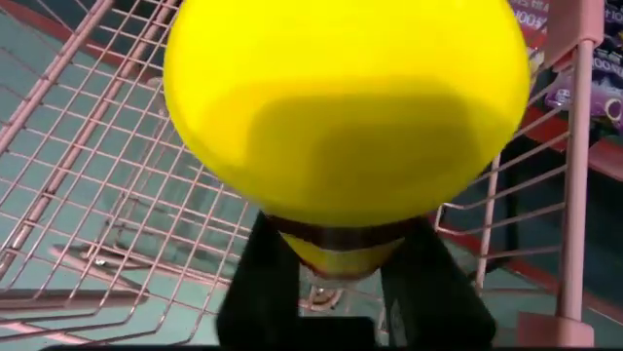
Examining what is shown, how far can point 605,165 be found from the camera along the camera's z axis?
43.3 cm

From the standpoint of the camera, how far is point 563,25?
0.185m

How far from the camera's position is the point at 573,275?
0.137 meters

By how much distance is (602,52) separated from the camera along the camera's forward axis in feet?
1.437

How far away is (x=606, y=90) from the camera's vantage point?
41.3cm

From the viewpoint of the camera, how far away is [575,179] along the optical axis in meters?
0.146

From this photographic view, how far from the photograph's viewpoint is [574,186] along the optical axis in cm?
14.5
